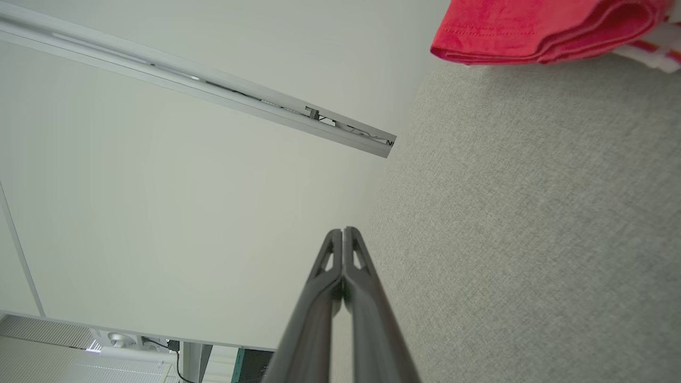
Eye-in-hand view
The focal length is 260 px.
- Could you figure out which of point (444, 314) and point (520, 34) is farther away?
= point (444, 314)
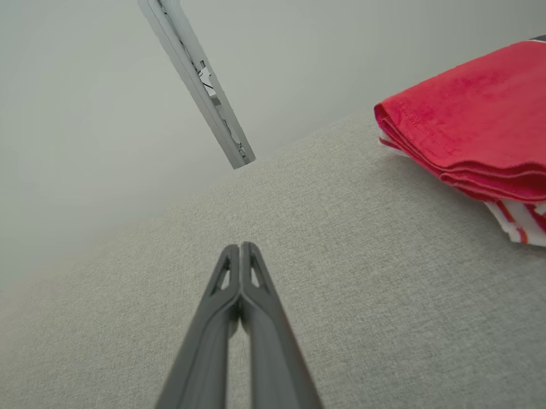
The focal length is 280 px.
- Could you figure out which of point (166, 27) and point (531, 164) is farther away?
= point (166, 27)
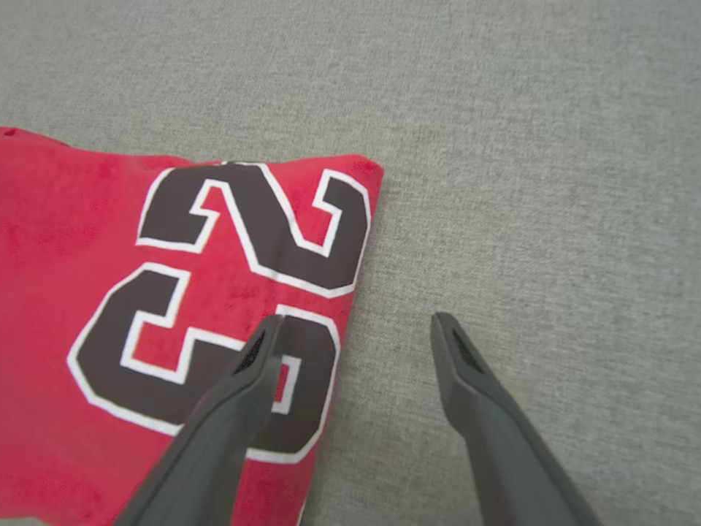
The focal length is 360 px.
- Could you figure out which of point (271, 315) and point (12, 233) is farther away?
= point (12, 233)
